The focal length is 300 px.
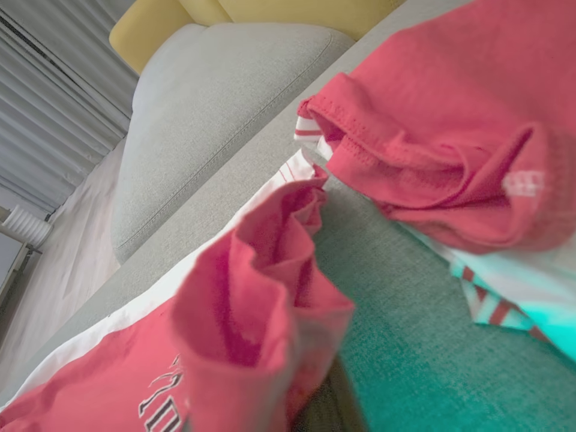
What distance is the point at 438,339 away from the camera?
103 mm

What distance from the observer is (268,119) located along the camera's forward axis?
1.482 ft

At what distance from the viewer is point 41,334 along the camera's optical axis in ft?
4.565

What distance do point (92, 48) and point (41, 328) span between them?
2.606 m

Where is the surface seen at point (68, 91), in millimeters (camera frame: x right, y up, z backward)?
(-2165, 1231, -2854)

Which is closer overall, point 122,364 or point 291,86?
point 122,364

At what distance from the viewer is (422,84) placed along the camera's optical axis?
11.6 centimetres

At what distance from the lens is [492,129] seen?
10.0 cm

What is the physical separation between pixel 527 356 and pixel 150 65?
85.81 inches

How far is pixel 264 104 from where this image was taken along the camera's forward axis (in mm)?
451

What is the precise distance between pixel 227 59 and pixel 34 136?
3407 millimetres

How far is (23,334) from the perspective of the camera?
1.573m

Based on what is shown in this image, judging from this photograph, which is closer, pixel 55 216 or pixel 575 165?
pixel 575 165

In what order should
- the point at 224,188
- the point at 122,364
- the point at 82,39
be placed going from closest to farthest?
1. the point at 122,364
2. the point at 224,188
3. the point at 82,39

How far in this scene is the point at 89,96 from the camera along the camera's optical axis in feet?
9.648

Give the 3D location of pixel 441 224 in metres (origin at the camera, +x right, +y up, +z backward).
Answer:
(0.051, -0.003, -0.100)

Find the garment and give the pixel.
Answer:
(249, 312)

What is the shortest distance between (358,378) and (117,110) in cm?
367.8
